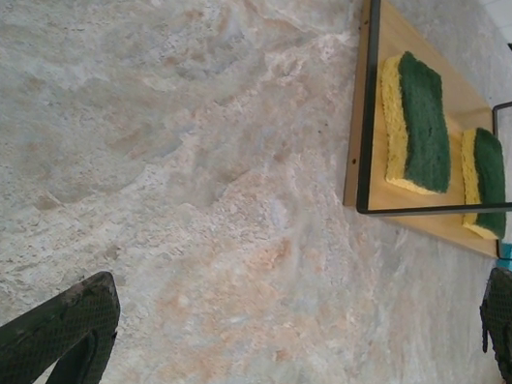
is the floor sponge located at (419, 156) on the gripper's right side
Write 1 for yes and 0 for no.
1
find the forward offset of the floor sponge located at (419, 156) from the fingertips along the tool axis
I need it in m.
0.203 m forward.
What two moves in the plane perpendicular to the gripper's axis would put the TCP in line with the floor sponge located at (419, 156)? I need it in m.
0.098 m right; 0.064 m down.
